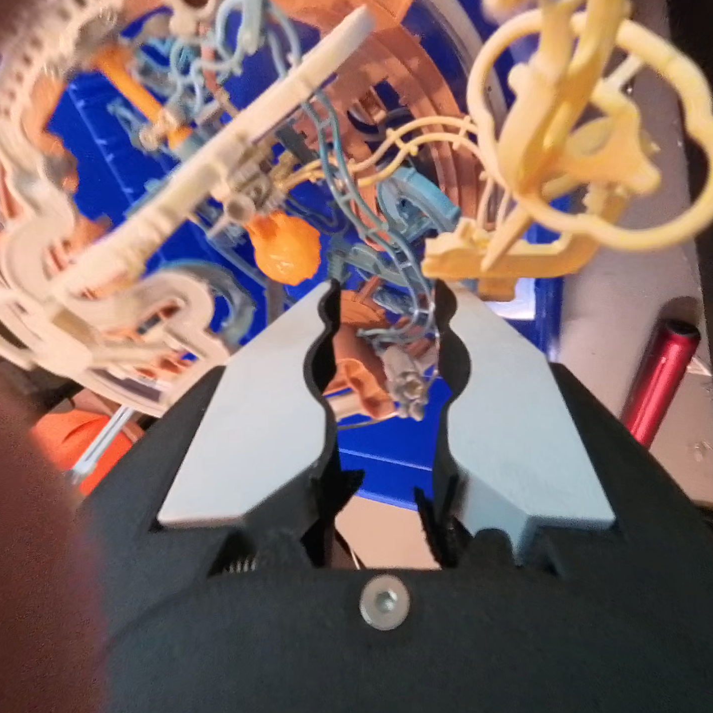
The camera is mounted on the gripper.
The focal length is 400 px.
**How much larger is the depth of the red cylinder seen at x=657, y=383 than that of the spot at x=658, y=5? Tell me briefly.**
Approximately 8.4cm.

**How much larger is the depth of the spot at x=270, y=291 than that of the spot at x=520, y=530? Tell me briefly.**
Approximately 10.0cm.

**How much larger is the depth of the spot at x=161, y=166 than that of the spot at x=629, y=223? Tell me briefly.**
Approximately 6.7cm.

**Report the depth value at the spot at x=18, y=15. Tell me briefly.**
9.8cm, roughly.

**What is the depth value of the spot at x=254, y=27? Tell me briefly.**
10.4cm from the camera.

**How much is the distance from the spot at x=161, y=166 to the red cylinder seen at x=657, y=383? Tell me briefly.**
approx 32.3cm

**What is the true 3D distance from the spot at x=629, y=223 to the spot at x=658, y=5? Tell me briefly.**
8.8cm

